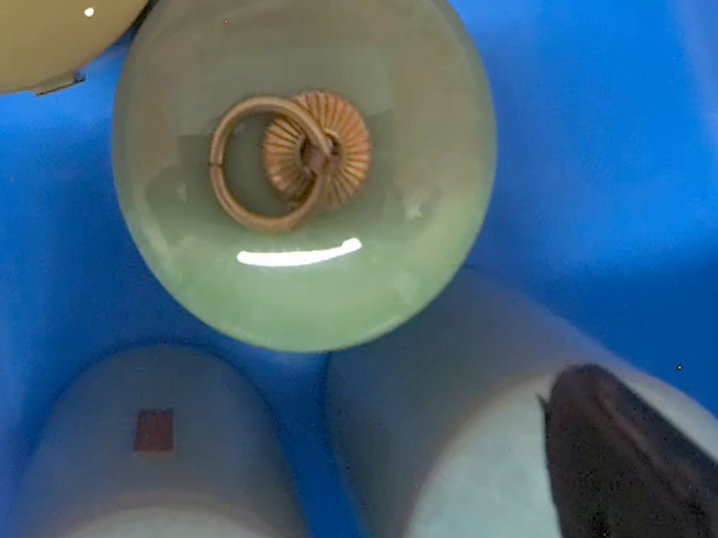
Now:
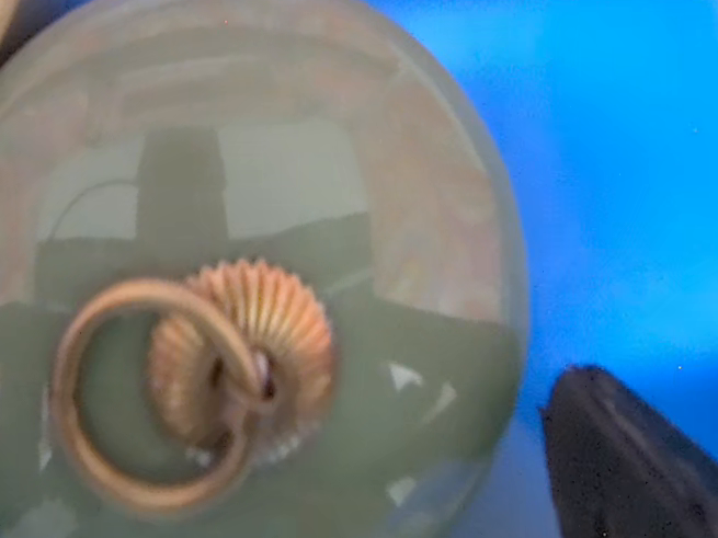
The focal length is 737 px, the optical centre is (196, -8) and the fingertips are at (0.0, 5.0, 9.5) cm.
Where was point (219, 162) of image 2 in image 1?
[300, 36]
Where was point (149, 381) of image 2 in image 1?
[263, 160]
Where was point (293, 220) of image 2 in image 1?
[344, 72]
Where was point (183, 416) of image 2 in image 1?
[282, 180]
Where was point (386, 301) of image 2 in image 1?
[402, 119]
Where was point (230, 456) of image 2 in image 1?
[313, 198]
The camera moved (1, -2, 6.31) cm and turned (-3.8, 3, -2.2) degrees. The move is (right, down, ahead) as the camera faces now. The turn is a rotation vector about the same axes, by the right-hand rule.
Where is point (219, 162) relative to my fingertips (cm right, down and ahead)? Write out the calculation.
Same point in image 1: (300, 36)
Lens distortion: small
With the camera's turn undone = (300, 36) rotated by (3.8, -3, 2.2) degrees = (260, -10)
Parallax in y = -10 - 162 = -172 px
Pixels from centre = -10 - (-8) = -2 px
Depth = (focal length × move down - pixels from centre × move ahead) / parallax = (737 × (-2) - (-2) × 6.31) / (-172) = (-1474 - (-12.62)) / (-172) = -1461.38 / (-172) = 8.5 cm
Right of the camera ≈ 0.3 cm
Down from the camera ≈ 1.8 cm
Offset = (right, down, depth) - fingertips = (0.3, 1.8, 8.5) - (0.0, 5.0, 9.5) = (0.3, -3.2, -1.0) cm
Between the fingers? no
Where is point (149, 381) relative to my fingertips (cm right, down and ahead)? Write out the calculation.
Same point in image 1: (263, 160)
Lens distortion: small
With the camera's turn undone = (263, 160) rotated by (3.8, -3, 2.2) degrees = (218, 110)
Parallax in y = 110 - 381 = -271 px
Pixels from centre = 110 - (-8) = 118 px
Depth = (focal length × move down - pixels from centre × move ahead) / parallax = (737 × (-2) - 118 × 6.31) / (-271) = (-1474 - 744.58) / (-271) = -2218.58 / (-271) = 8.2 cm
Right of the camera ≈ -0.5 cm
Down from the camera ≈ 4.1 cm
Offset = (right, down, depth) - fingertips = (-0.5, 4.1, 8.2) - (0.0, 5.0, 9.5) = (-0.5, -0.9, -1.3) cm
Between the fingers? maybe
